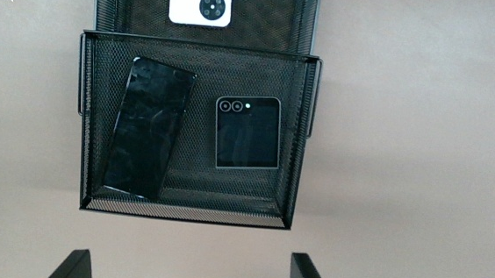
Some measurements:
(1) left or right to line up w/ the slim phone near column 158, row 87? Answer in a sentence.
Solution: The side of the gripper that the slim phone near column 158, row 87 is on is the left.
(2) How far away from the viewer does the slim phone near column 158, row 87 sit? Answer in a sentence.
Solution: Measured from the camera, the slim phone near column 158, row 87 is 0.377m away.
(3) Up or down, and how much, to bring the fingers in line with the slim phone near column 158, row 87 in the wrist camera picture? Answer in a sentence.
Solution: The up/down offset of the slim phone near column 158, row 87 from the tool axis, in the gripper's frame, is 0.090m up.
